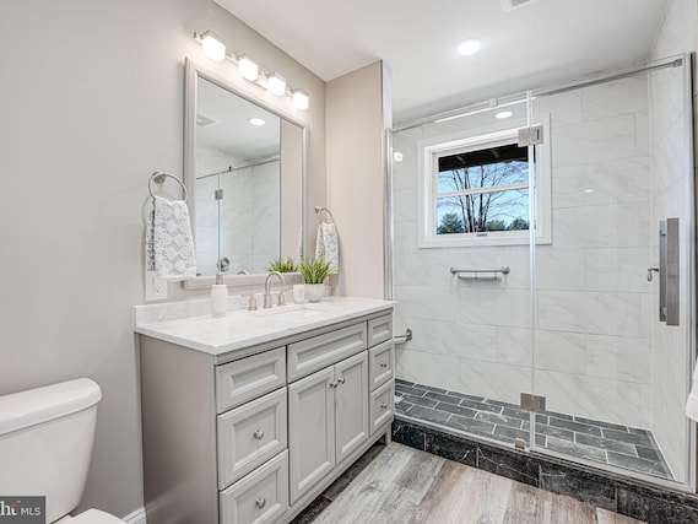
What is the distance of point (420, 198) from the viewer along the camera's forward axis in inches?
113

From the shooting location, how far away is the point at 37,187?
1149 millimetres

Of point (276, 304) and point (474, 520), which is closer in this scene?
point (474, 520)

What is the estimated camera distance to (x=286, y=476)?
1321 millimetres

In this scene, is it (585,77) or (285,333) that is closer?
(285,333)

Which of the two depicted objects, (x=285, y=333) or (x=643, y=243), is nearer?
(x=285, y=333)

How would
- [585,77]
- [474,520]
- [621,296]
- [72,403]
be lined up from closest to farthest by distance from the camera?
[72,403], [474,520], [585,77], [621,296]

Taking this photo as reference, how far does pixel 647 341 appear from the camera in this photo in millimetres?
2062

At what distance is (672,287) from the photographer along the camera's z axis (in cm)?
150

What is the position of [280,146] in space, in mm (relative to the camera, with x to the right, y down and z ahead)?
(-441, -739, 2121)

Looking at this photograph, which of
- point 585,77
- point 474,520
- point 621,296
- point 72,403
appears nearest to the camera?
point 72,403

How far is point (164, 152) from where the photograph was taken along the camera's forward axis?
4.95 ft

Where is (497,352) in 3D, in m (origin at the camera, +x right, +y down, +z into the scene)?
(1.16, 0.71, 2.57)

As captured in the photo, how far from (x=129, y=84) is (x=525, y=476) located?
8.68ft

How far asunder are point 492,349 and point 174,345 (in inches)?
89.5

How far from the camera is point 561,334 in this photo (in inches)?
91.9

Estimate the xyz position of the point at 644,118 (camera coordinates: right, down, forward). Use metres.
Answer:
(1.86, -0.90, 2.05)

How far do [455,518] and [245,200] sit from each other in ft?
6.22

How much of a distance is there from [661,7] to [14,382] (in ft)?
10.8

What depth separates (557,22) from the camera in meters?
1.83

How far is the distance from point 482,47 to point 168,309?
2334mm

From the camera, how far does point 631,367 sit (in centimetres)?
213

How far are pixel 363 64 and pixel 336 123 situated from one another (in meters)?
0.42
